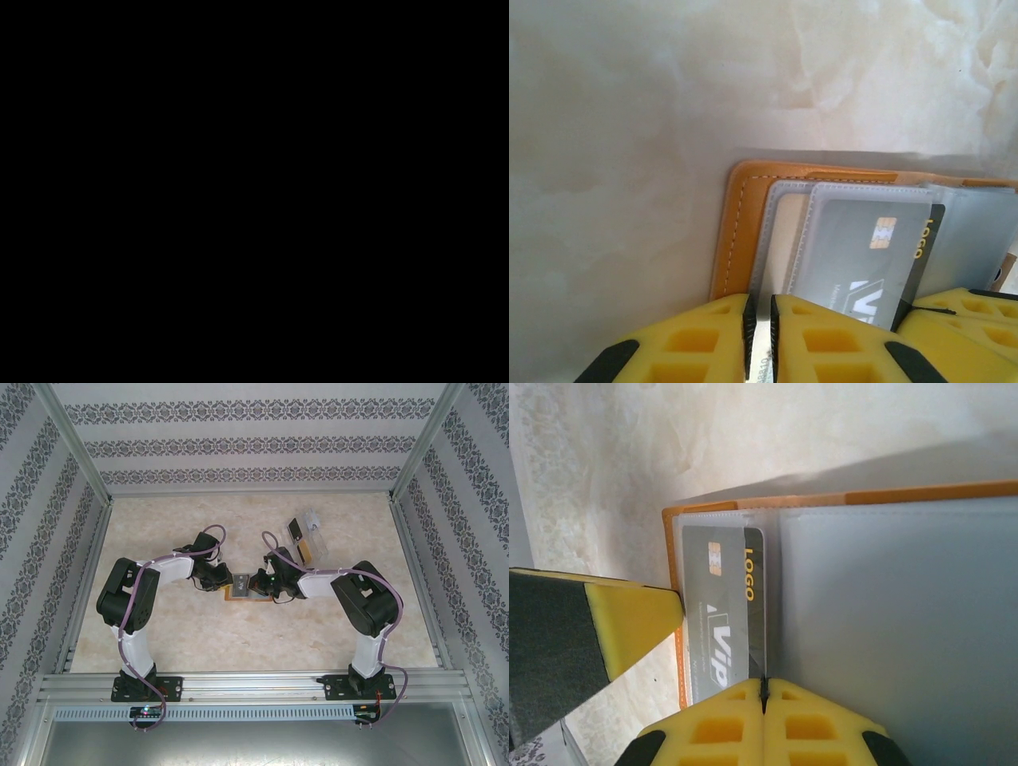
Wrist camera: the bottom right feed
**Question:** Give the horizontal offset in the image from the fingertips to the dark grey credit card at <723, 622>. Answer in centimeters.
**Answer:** Should be 1.5 centimeters to the left.

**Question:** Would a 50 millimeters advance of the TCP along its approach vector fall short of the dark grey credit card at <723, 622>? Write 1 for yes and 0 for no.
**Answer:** 0

